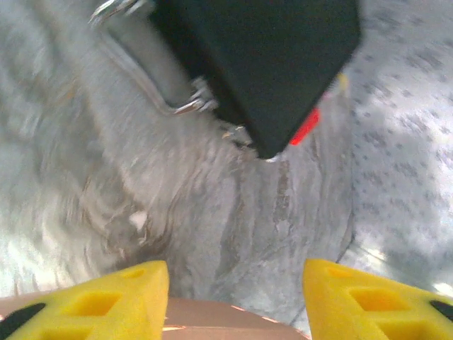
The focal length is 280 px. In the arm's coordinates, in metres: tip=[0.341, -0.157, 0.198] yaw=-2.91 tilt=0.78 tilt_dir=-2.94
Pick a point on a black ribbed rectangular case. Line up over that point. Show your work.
Black ribbed rectangular case: at (267, 56)
Where the gripper would land: (65, 140)
Offset right in the image ≈ 0.153 m
Offset up in the image ≈ 0.054 m
Image right, in the arm's axes = (cos(yaw), sin(yaw)) = (cos(-2.91), sin(-2.91)) = (-0.973, -0.230)
Image up, in the arm's axes = (-sin(yaw), cos(yaw)) = (0.230, -0.973)
Move = offset right × image right + offset up × image up = 0.153 × (-0.973, -0.230) + 0.054 × (0.230, -0.973) = (-0.136, -0.088) m
New position = tip + move = (0.341, -0.157) + (-0.136, -0.088) = (0.205, -0.245) m
Length of the move = √((-0.136)² + (-0.088)²) = 0.162 m
Lined up before moving (within 0.02 m)? 0.162 ≥ 0.02, so no
